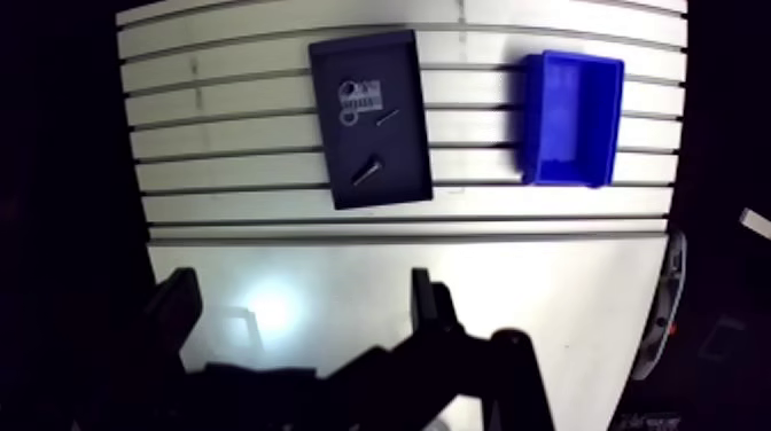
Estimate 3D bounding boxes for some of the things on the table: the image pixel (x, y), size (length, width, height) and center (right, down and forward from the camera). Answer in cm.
- blue plastic bin: [573, 101], [16.4, 11.0, 7.2], [22.1, -11.8, 49.3] cm
- black tray: [368, 98], [21.2, 12.9, 3.1], [-1.6, -11.2, 52.7] cm

